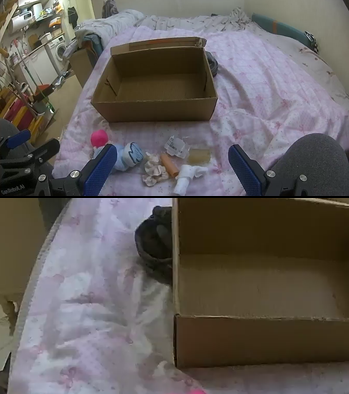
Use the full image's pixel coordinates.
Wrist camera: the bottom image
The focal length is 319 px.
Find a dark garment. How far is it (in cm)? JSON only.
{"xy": [154, 236], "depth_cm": 45.0}
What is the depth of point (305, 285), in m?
0.416
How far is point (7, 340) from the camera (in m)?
1.010
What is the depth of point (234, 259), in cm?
43.6
